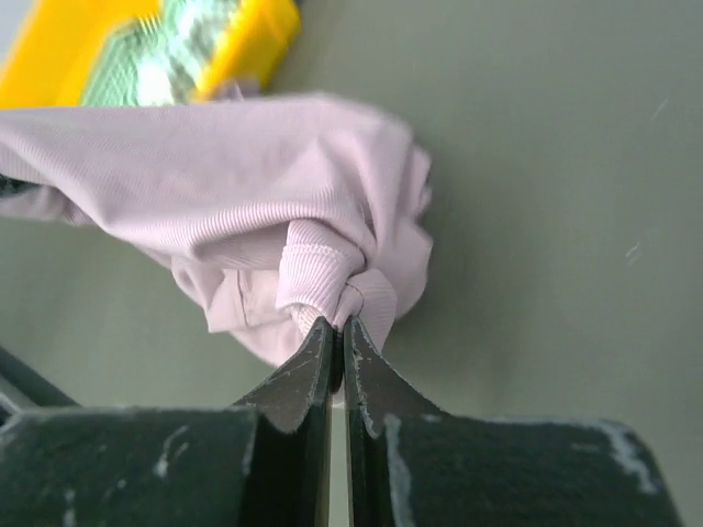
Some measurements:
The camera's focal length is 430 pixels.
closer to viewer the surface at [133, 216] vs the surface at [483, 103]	The surface at [133, 216].
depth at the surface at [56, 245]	48.5cm.
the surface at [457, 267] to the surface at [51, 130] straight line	22.8cm.
